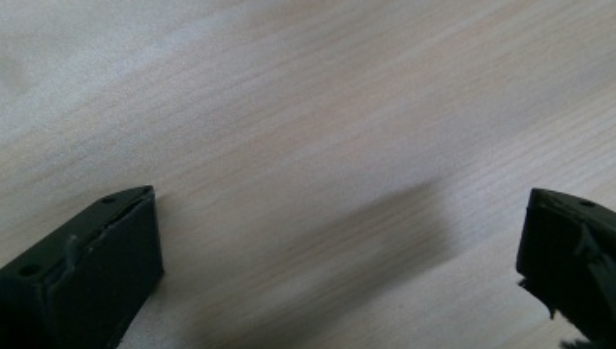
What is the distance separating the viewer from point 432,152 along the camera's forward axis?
0.110m

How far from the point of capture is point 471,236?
0.111 meters

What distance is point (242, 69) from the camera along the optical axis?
100mm

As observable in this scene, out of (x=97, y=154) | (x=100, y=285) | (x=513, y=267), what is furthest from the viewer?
(x=513, y=267)

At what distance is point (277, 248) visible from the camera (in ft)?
0.331

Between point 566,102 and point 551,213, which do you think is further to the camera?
point 566,102

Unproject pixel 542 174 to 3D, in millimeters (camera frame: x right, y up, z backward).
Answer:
(74, 0, -116)

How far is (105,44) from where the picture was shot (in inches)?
3.71

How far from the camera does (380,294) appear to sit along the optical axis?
106 mm

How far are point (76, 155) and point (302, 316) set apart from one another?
0.242 ft

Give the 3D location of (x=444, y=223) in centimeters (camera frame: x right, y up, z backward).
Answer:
(4.1, -1.5, -11.0)

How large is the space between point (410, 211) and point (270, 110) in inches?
1.98

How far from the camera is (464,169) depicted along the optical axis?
0.111m

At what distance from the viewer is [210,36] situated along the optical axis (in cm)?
9.9

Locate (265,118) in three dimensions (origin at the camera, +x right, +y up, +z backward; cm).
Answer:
(-1.2, 1.5, -10.1)

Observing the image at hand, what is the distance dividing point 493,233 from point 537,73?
0.053 meters

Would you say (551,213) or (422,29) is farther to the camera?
(422,29)

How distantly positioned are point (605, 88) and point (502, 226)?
5.9 centimetres

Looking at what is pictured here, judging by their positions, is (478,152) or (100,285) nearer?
(100,285)

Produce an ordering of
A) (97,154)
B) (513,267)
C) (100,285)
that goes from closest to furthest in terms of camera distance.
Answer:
(100,285), (97,154), (513,267)

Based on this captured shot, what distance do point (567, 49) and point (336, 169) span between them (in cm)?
8.6

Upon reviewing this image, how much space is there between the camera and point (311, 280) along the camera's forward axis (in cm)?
10.2

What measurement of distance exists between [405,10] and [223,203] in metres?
0.077
